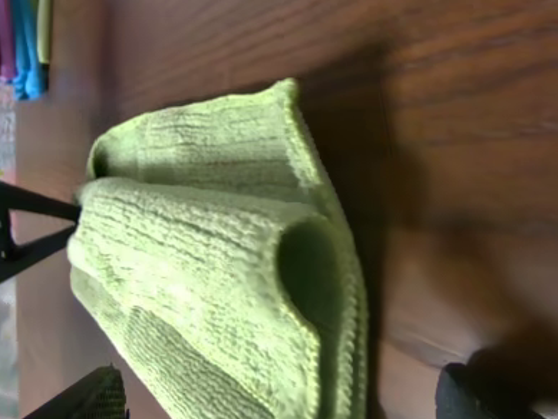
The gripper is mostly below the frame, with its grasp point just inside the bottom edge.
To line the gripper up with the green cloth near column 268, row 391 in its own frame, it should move 0.1 inches to the left and 0.9 inches down.
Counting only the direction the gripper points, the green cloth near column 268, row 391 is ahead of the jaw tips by 1.1 inches.
